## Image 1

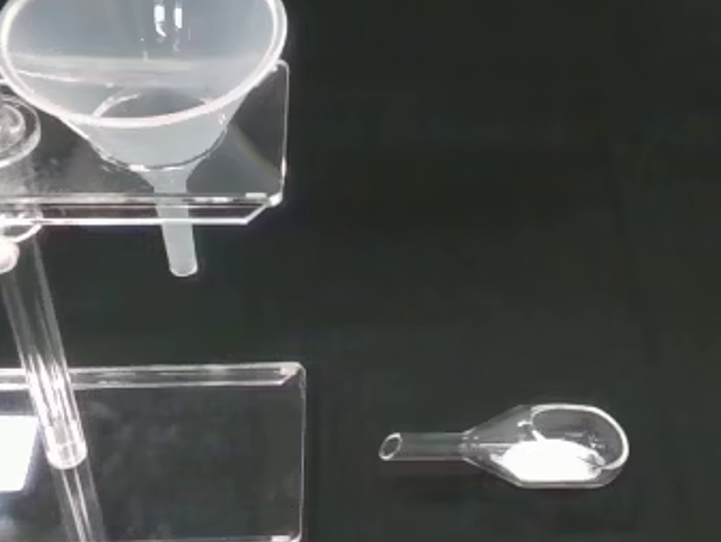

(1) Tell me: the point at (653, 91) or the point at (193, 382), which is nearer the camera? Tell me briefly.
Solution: The point at (193, 382), I think.
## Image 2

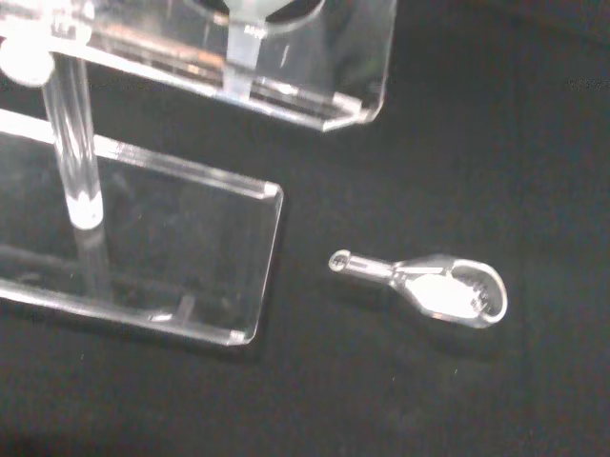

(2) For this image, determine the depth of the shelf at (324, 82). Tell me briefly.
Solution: About 154 mm.
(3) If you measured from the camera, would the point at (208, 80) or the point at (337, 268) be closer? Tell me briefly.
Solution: That would be the point at (208, 80).
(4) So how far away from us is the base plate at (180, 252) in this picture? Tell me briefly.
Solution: The camera is 313 mm from the base plate at (180, 252).
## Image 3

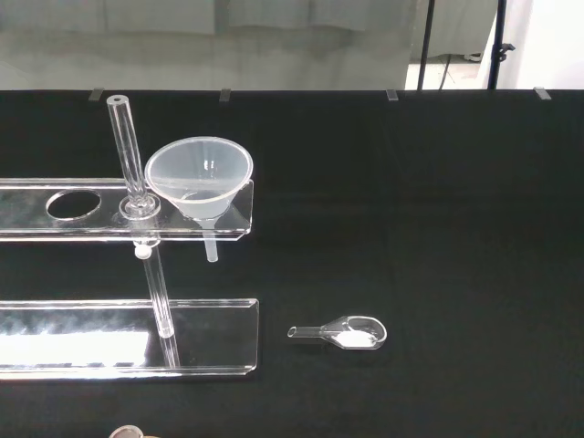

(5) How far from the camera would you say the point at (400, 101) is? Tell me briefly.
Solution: Looks like 1014 mm.
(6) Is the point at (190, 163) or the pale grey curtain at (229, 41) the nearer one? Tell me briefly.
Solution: It's the point at (190, 163).
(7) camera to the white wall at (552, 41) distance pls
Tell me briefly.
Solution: I'd estimate 1303 mm.
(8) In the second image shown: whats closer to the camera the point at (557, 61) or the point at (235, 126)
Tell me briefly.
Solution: It looks like the point at (235, 126) is nearer.
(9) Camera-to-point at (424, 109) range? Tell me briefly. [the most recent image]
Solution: Roughly 994 mm.
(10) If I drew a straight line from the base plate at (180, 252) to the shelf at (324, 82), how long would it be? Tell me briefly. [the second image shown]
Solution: approx 183 mm
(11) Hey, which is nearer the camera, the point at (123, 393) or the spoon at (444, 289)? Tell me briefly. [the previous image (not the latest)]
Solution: The point at (123, 393).
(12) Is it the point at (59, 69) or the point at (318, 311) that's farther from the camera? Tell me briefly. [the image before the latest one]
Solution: The point at (318, 311) is further away.
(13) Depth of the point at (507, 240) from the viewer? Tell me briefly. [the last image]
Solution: The depth is 739 mm.
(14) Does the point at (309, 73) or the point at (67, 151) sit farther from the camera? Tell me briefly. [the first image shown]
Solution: It's the point at (309, 73).
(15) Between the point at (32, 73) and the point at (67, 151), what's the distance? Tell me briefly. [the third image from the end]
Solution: Around 31 mm.
